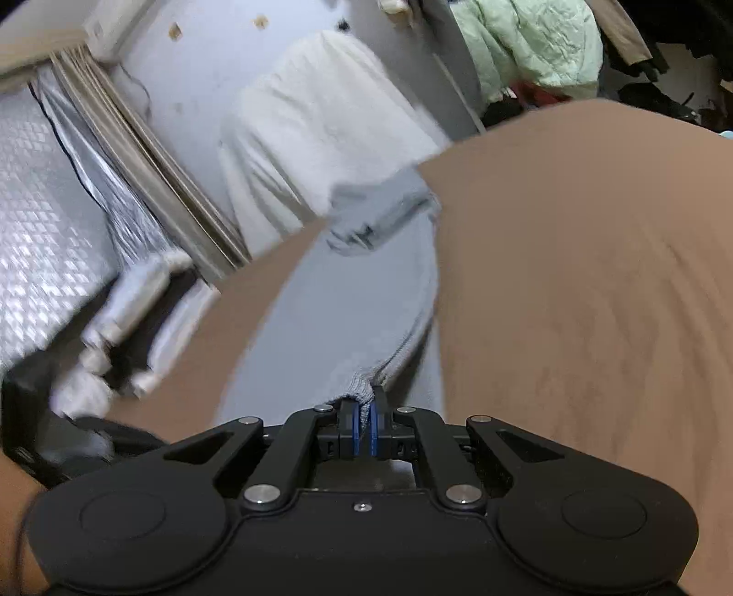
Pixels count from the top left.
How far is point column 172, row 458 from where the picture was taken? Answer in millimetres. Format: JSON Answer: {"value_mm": 66}
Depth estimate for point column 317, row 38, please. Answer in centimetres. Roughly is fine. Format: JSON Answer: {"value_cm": 87}
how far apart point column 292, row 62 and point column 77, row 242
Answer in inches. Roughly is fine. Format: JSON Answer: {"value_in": 43}
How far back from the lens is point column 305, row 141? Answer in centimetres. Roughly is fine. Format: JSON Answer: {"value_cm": 101}
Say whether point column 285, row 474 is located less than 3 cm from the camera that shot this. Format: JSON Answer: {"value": false}
